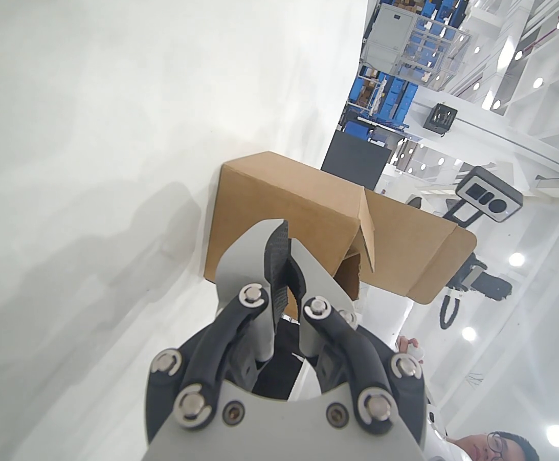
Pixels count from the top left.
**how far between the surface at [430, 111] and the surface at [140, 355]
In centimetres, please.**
About 878.0 centimetres.

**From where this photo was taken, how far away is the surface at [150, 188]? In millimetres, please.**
About 92 millimetres.

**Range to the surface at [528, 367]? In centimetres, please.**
About 523.4 centimetres.

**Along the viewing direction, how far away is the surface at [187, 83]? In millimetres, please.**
About 90 millimetres.

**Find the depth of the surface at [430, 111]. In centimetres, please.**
About 688.1 centimetres.

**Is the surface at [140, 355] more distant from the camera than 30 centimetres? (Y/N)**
N.

